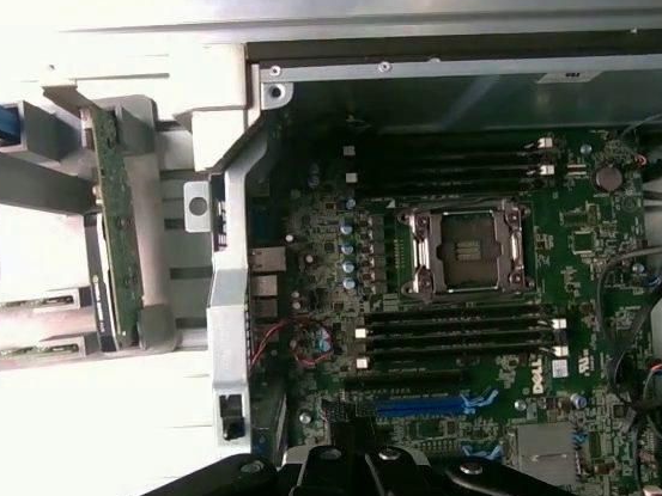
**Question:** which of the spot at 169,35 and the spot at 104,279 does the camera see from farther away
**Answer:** the spot at 169,35

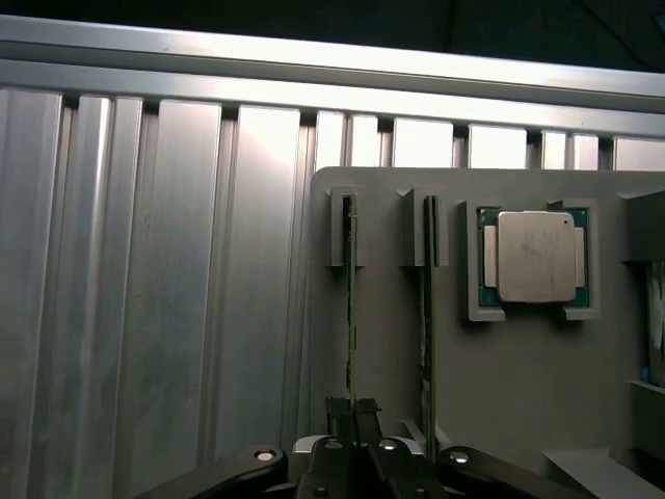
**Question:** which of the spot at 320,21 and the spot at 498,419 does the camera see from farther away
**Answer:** the spot at 320,21

